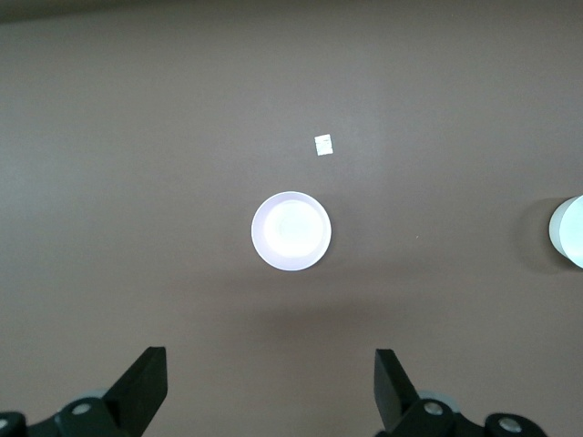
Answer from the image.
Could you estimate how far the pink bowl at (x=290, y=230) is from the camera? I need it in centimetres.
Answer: approximately 56.9 centimetres
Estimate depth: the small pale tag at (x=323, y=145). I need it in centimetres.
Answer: approximately 55.6 centimetres
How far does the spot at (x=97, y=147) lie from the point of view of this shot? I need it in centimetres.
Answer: approximately 58.1 centimetres
